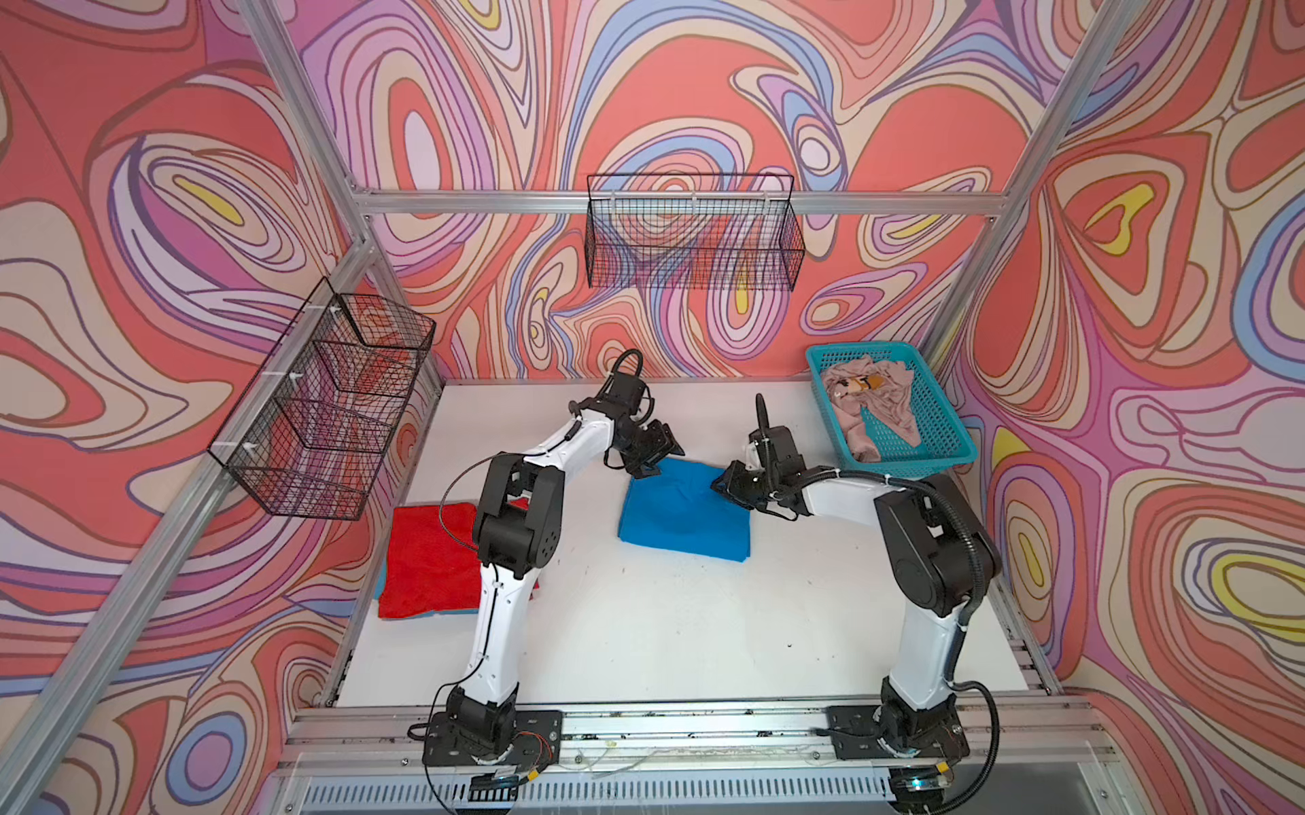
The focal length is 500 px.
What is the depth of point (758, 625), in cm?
85.8
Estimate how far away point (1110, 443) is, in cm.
72.6
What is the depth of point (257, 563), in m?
0.70
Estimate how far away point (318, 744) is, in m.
0.76
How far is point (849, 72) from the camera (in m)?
0.81
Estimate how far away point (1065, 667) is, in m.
0.83
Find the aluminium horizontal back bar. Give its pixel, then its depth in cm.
(366, 203), 90.7 cm
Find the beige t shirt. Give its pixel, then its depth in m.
(884, 388), 1.168 m
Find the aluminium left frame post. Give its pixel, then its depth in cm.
(202, 497), 58.5 cm
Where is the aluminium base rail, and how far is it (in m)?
(612, 760), 0.738 m
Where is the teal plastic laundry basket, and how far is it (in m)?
(887, 409), 1.175 m
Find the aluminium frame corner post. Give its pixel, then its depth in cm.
(1110, 19), 72.0 cm
